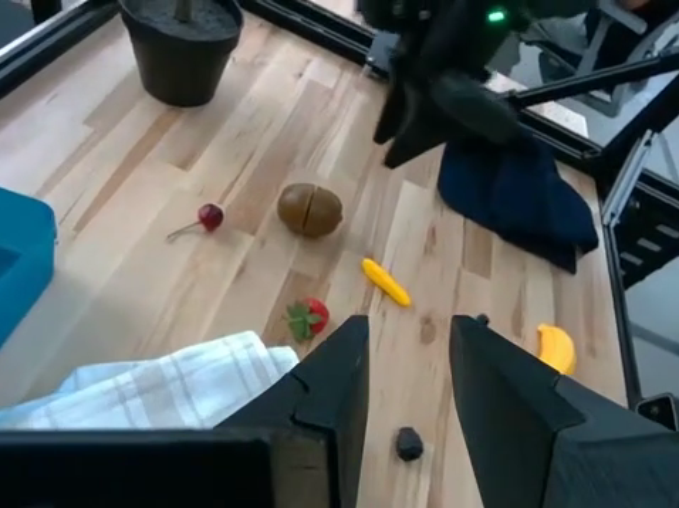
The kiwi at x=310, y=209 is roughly 6 cm across.
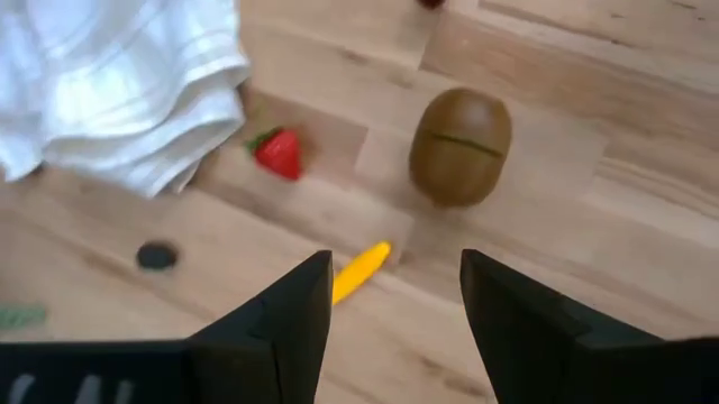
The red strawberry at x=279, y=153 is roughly 3 cm across.
